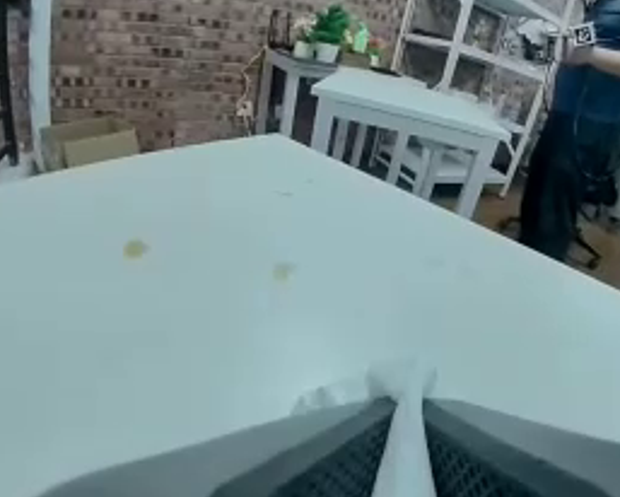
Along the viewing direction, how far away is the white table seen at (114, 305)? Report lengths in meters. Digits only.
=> 0.201
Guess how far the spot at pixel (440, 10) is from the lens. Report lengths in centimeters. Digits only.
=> 213.9
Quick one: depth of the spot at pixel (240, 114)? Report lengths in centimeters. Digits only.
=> 220.5
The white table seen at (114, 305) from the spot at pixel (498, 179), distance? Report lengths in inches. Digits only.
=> 114.2
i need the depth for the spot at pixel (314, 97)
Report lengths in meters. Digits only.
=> 2.245
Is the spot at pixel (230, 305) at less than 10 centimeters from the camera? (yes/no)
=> No.
